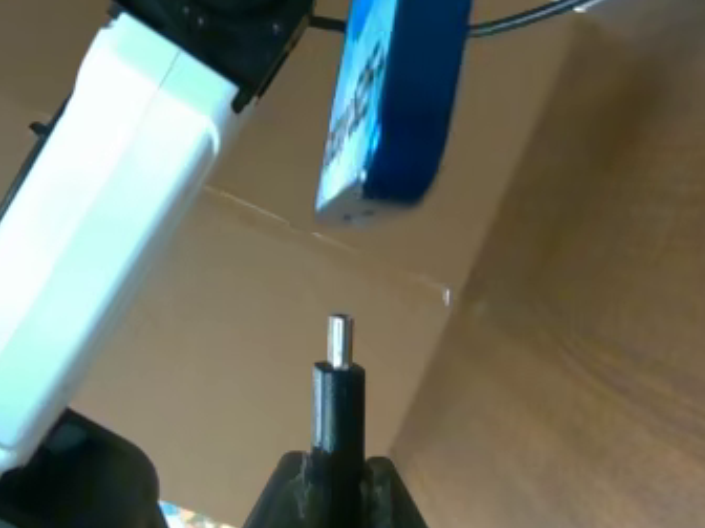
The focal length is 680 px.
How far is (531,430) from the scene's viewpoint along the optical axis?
596 mm

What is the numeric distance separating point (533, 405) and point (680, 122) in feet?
0.89

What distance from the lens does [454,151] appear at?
0.91m

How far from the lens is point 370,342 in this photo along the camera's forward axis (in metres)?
0.93

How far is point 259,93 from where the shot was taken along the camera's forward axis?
24.4 cm

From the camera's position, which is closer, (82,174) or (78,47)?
(82,174)

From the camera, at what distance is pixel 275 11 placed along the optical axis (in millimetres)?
230

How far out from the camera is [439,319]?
0.92 metres

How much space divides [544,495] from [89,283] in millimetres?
420

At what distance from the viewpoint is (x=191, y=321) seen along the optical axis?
915 millimetres

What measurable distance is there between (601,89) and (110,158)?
0.64m

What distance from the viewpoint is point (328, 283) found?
3.015 ft

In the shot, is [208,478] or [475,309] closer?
[475,309]

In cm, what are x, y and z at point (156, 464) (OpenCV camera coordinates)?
(-26.5, 27.0, 92.8)

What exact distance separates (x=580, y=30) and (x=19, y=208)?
0.81 meters

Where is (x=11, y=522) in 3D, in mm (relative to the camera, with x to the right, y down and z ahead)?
(-126, 95, 253)

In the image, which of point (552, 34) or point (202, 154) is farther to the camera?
point (552, 34)

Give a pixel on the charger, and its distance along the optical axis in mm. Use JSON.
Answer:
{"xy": [338, 386], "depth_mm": 91}
